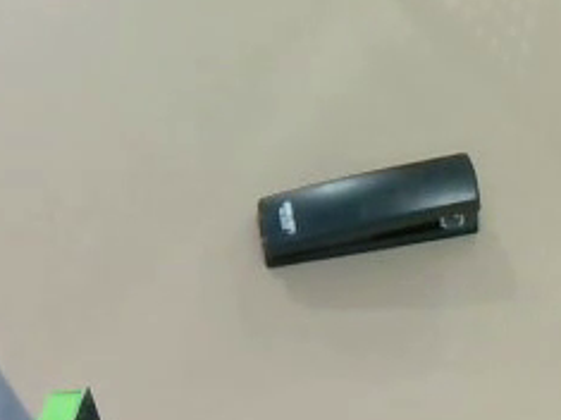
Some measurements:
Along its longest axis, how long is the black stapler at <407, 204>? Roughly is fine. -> close to 11 centimeters
